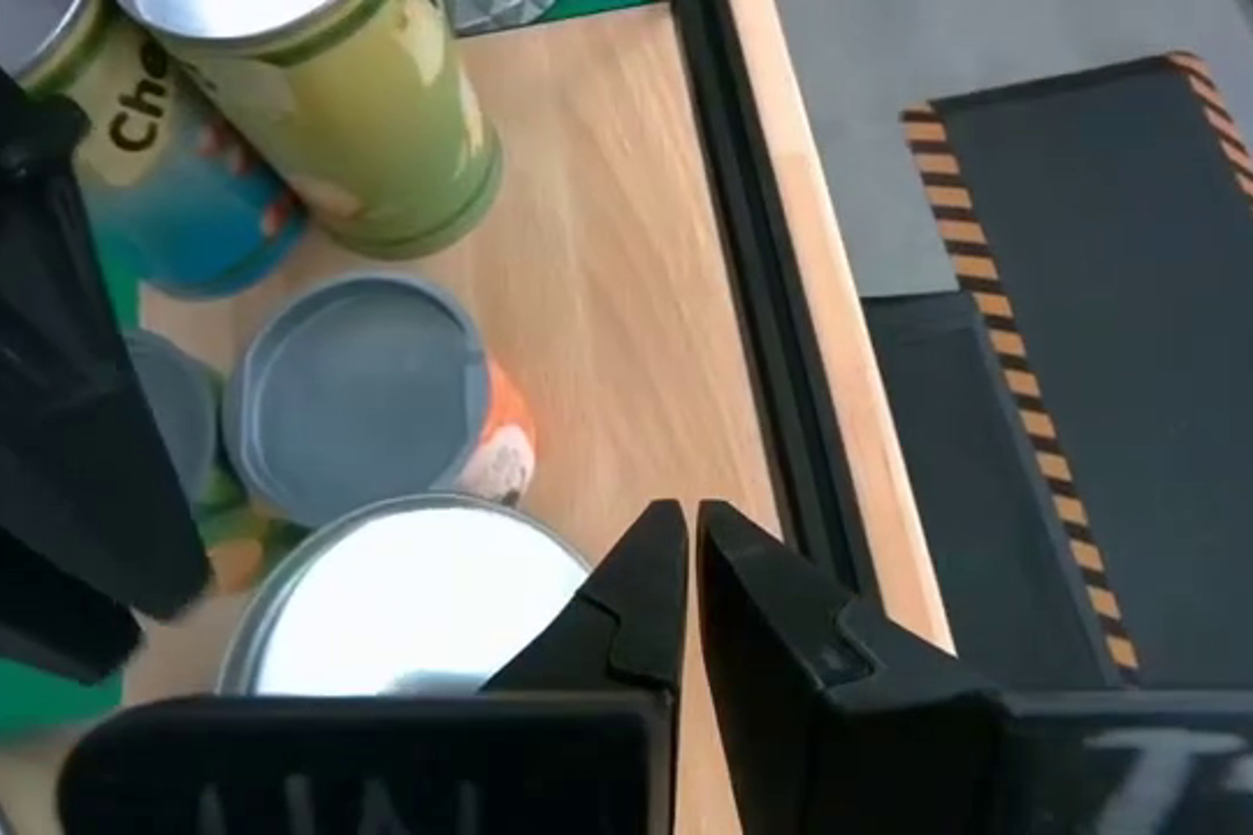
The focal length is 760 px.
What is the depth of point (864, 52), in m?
1.371
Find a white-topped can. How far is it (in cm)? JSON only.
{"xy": [416, 590], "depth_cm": 13.0}
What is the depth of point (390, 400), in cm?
18.4
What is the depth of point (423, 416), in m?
0.180
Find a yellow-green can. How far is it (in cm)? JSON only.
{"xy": [346, 105], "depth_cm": 18.4}
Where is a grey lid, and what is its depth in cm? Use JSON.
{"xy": [358, 430], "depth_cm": 18.5}
